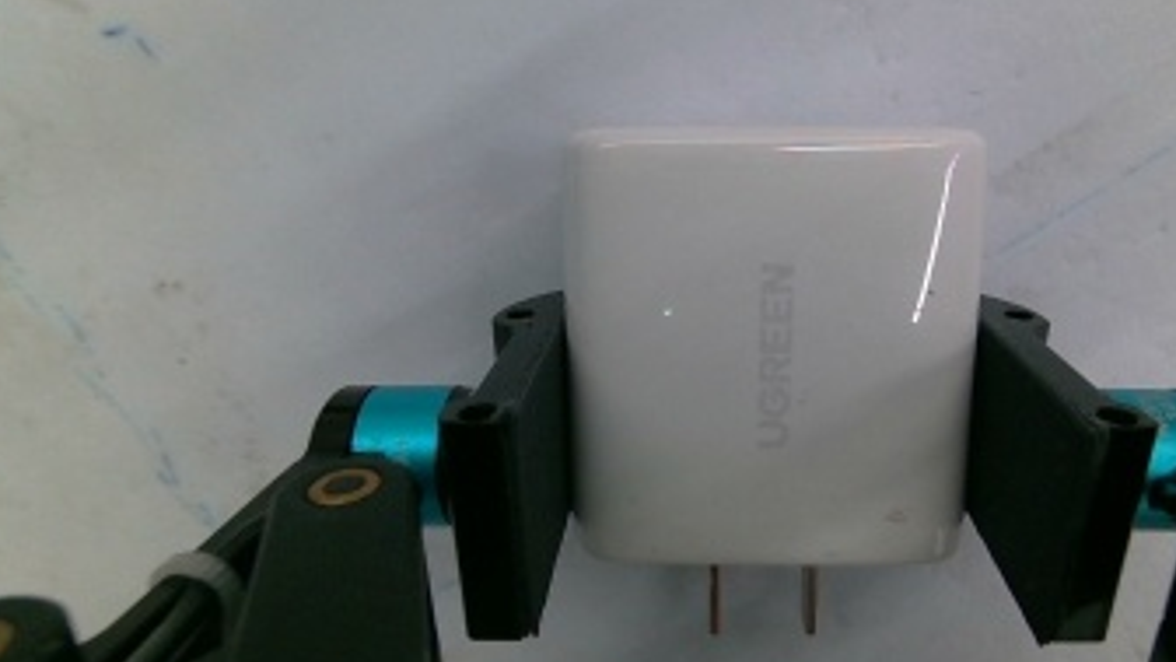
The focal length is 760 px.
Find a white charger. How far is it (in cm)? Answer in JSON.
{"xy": [771, 246], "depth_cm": 7.2}
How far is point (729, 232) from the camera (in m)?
0.072
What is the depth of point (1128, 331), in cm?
10.7
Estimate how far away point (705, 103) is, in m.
0.103
